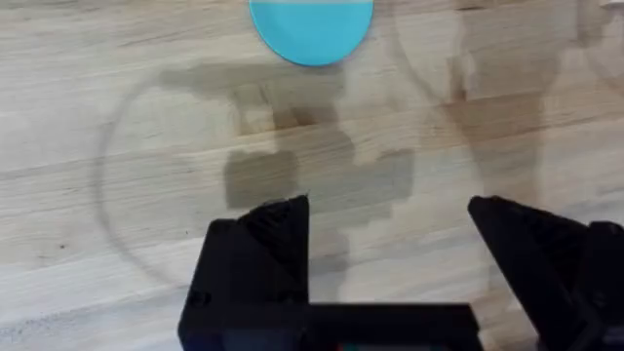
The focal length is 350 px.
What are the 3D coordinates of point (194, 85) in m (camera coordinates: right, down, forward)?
(-0.105, -0.086, 0.324)

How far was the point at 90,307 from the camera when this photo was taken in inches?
13.44

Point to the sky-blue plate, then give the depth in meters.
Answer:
(311, 27), 0.328 meters

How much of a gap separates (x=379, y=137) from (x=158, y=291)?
26.9cm

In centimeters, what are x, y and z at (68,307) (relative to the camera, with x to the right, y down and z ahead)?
(-22.9, 12.2, 33.8)

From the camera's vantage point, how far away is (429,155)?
37.7 centimetres

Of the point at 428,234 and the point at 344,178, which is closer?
the point at 344,178

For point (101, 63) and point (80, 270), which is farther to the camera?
point (80, 270)

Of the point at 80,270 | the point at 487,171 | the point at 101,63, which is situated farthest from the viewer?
the point at 487,171

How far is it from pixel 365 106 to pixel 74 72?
0.263m

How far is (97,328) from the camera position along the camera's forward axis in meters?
0.346

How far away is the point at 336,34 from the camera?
1.090 feet

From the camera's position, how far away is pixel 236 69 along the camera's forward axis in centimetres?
32.8

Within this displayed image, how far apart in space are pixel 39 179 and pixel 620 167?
62.0 centimetres

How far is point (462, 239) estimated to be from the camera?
1.319 ft

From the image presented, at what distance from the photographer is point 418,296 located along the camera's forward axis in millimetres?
406

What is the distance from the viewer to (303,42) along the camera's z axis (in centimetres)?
32.8

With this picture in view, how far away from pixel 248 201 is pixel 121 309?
0.533 ft
